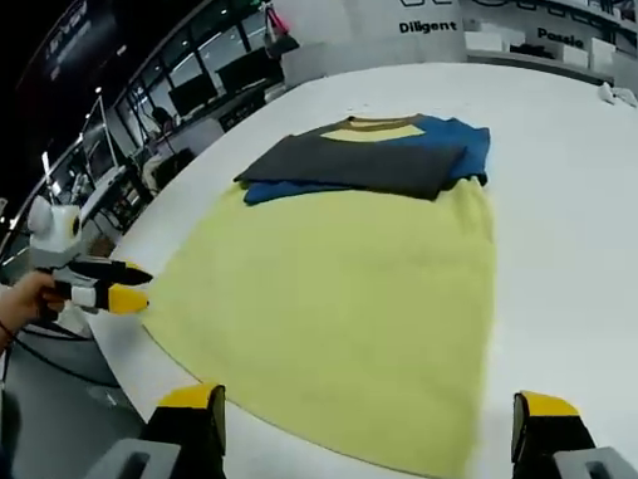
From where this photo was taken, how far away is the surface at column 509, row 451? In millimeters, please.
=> About 75 mm.
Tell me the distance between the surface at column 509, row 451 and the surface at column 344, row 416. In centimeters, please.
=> About 9.7 cm.
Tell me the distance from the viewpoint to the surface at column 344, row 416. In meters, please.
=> About 0.126 m.
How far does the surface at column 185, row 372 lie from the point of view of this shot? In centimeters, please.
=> About 19.0 cm.
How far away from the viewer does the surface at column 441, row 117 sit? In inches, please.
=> About 14.3 in.
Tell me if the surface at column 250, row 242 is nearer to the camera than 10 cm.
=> No.
